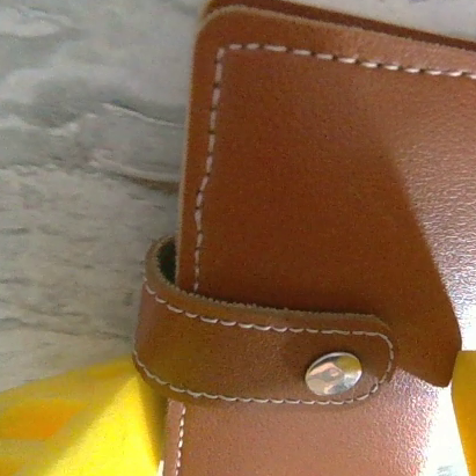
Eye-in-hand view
Centering the claw on the card holder located at (393, 205) means moving it 1 centimeter to the right and 4 centimeters up.
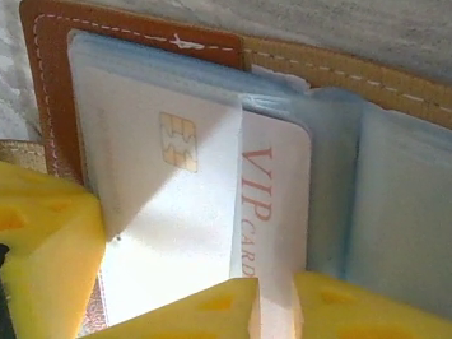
Centering the claw on the pale blue sleeve located at (335, 173) means moving it 1 centimeter to the right and 3 centimeters up.
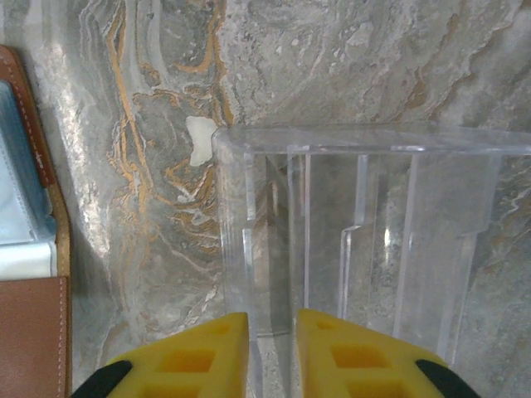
Centering the claw on the holder located at (25, 216) means moving it 10 centimeters to the left and 1 centimeter up.
